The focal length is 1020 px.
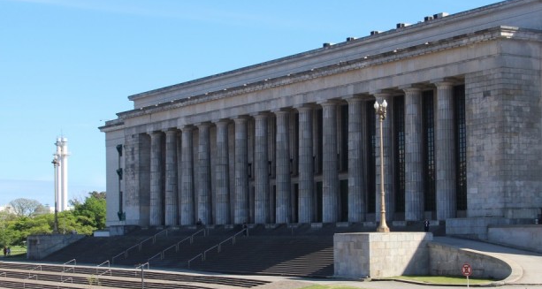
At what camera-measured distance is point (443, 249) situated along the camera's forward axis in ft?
181

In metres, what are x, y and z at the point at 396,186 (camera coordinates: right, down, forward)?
(9.00, 2.98, 73.05)

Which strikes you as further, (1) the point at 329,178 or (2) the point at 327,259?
(1) the point at 329,178

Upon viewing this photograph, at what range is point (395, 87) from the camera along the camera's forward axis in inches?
2729

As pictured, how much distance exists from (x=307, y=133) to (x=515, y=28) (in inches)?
850

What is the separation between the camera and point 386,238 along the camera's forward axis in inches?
2167

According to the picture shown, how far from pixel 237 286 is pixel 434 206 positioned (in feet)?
56.4

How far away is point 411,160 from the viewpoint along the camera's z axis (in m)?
68.4

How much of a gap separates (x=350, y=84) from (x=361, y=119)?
267 cm

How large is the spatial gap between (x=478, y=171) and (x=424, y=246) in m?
8.69

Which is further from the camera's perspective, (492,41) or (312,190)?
(312,190)

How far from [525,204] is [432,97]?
11058 mm

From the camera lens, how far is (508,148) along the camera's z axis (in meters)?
61.8

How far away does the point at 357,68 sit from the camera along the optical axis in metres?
72.2

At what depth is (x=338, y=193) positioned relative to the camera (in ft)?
248

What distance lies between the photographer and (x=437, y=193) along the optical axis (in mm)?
66271

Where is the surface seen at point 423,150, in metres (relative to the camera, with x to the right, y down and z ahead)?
(10.39, 0.42, 69.63)

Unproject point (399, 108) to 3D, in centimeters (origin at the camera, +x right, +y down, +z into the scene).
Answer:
(913, -258, 7253)

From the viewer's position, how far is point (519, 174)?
62.0 metres

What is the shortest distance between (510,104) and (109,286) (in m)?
28.2
